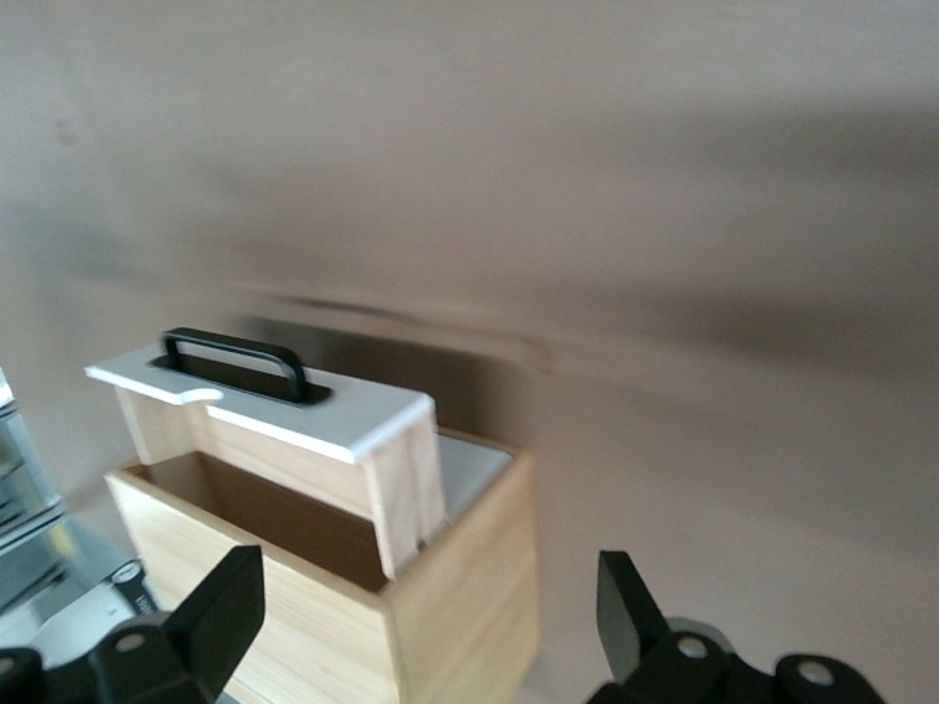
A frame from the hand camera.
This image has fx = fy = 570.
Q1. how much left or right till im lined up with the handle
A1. Left 0.114 m.

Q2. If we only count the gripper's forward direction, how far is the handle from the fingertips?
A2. Approx. 0.232 m.

